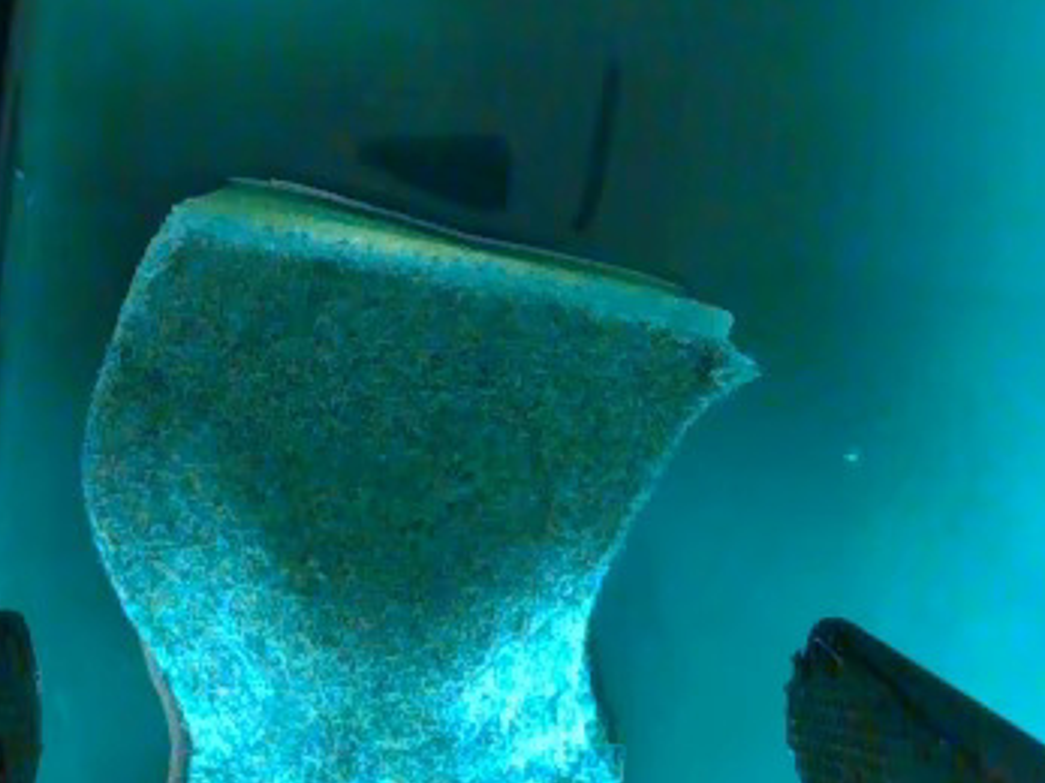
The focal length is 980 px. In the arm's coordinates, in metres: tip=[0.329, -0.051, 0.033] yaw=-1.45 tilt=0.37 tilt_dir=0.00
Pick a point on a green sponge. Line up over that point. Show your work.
Green sponge: pixel (383, 531)
Spot straight below the gripper: (402, 617)
Offset right in the picture ~ -0.003 m
Offset up in the picture ~ 0.009 m
Picture right, in the arm's axes = (cos(yaw), sin(yaw)) = (cos(-1.45), sin(-1.45)) = (0.121, -0.993)
Picture up, in the arm's axes = (-sin(yaw), cos(yaw)) = (0.993, 0.121)
Move = offset right * picture right + offset up * picture up = -0.003 * (0.121, -0.993) + 0.009 * (0.993, 0.121) = (0.009, 0.004) m
Goal = tip + move = (0.329, -0.051) + (0.009, 0.004) = (0.338, -0.047) m
Length of the move = sqrt(0.009**2 + 0.004**2) = 0.010 m
Lined up before moving (within 0.02 m)? 0.010 < 0.02, so yes
